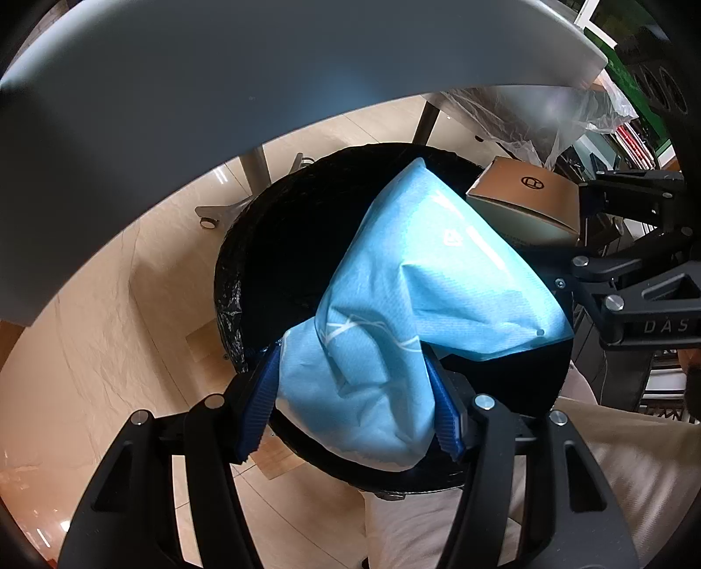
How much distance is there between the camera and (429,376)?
0.085m

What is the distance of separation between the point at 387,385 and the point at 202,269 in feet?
2.491

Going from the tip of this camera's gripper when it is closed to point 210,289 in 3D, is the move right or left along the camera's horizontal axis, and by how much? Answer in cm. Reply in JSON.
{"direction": "left", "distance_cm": 38.9}

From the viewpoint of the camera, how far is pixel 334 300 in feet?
0.289

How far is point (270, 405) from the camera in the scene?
3.48 inches

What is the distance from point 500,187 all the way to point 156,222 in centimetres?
98.2

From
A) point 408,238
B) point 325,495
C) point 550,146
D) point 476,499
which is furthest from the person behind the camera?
point 325,495

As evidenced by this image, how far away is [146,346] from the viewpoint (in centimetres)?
61.7

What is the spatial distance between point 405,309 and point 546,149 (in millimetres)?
431

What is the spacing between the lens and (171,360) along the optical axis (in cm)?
61.6

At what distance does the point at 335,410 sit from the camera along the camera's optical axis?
9.2cm

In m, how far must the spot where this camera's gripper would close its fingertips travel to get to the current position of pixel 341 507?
0.768

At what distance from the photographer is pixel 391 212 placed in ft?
0.268

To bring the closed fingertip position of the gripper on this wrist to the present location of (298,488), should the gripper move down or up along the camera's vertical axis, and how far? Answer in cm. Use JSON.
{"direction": "down", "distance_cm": 54.5}

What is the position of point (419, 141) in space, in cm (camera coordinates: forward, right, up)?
(74.0, 22.6, 45.8)

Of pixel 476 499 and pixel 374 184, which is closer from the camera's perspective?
pixel 476 499

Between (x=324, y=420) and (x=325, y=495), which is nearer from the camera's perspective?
(x=324, y=420)

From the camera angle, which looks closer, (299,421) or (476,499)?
(476,499)

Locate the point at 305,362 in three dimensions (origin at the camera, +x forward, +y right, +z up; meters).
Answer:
(0.097, -0.016, -0.028)

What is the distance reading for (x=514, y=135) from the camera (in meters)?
0.334

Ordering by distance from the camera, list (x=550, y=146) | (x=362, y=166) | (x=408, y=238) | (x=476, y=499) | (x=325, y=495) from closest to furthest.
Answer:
1. (x=476, y=499)
2. (x=408, y=238)
3. (x=362, y=166)
4. (x=550, y=146)
5. (x=325, y=495)

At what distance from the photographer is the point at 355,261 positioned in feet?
0.280

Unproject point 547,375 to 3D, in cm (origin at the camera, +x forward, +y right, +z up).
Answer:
(13.9, 13.6, -6.1)

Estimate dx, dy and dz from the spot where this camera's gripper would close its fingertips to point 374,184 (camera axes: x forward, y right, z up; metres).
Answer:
(0.033, 0.017, 0.100)

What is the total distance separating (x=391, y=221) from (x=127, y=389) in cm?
90.5

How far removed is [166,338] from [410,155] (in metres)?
0.769

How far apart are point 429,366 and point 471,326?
20mm
